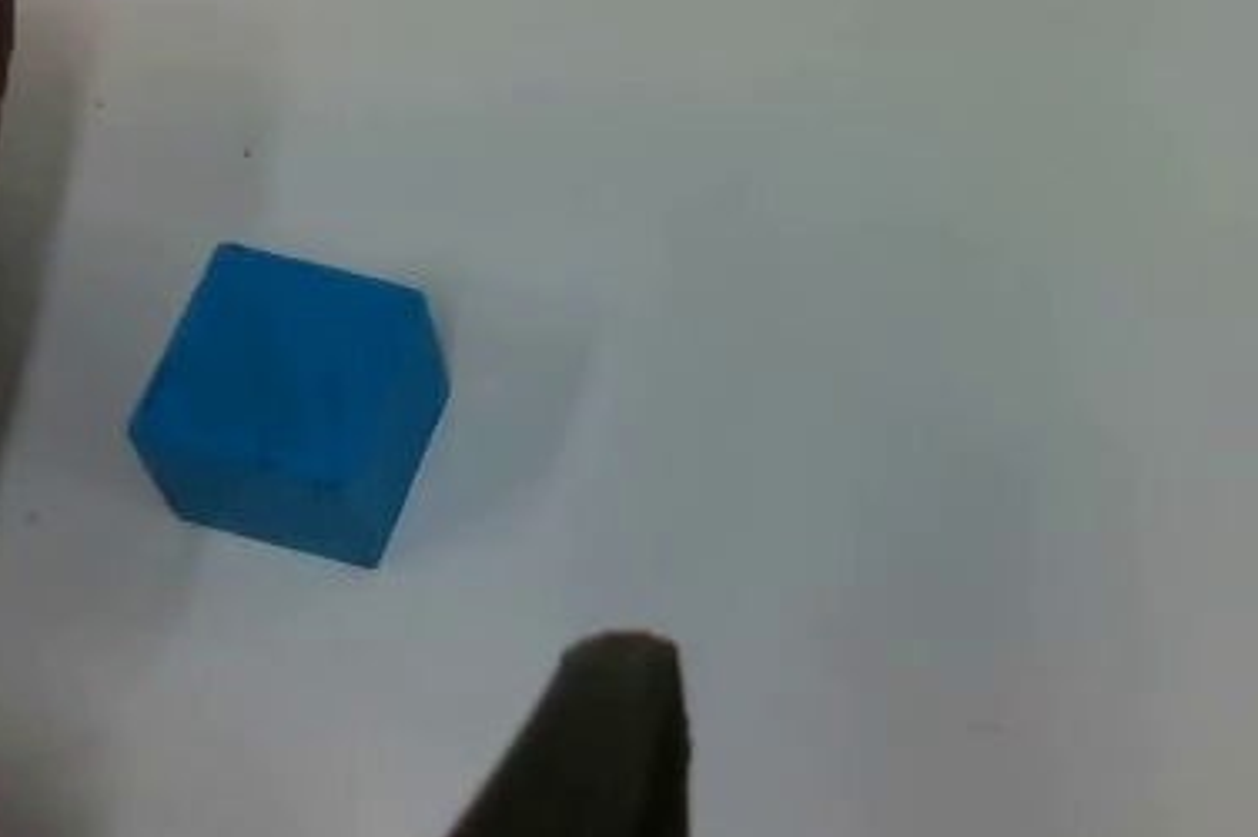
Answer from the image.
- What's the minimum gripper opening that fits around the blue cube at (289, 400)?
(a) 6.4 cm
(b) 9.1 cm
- (a)
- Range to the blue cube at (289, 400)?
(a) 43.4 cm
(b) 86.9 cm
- (a)
